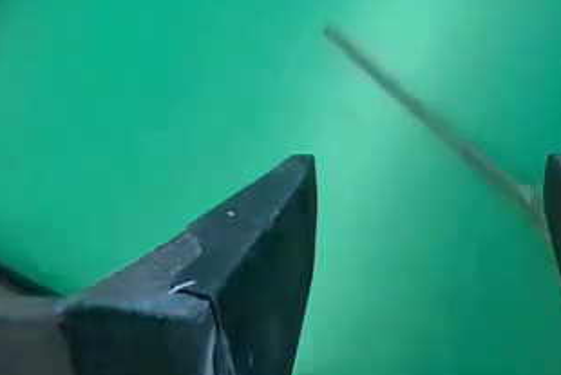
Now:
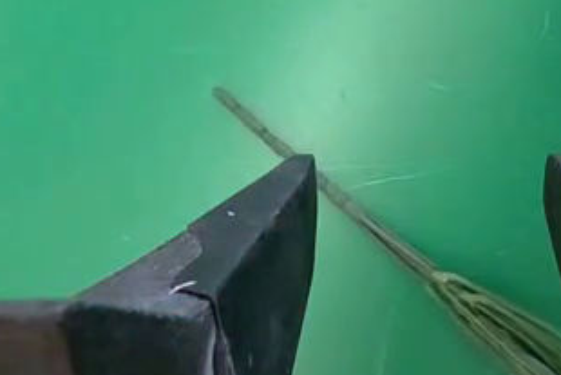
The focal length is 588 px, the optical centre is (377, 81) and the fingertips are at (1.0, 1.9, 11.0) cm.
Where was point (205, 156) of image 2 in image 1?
[316, 86]
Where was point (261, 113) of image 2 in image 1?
[366, 49]
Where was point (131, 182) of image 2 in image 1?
[254, 108]
